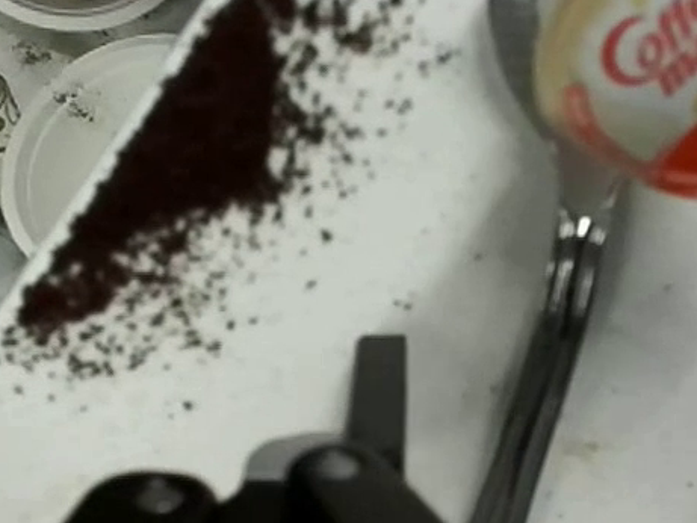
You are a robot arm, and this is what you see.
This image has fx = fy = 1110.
In camera coordinates, pixel column 133, row 496 has a depth of 114 millimetres.
With pixel column 402, row 404 set to zero depth, pixel column 634, row 436 sits at 34 millimetres.
The camera sees pixel column 631, row 422 at a depth of 174 millimetres.
Measured point to point, pixel column 133, row 496 and pixel column 402, row 404 are 39 millimetres apart.
The depth of pixel column 454, row 70 is 155 millimetres.
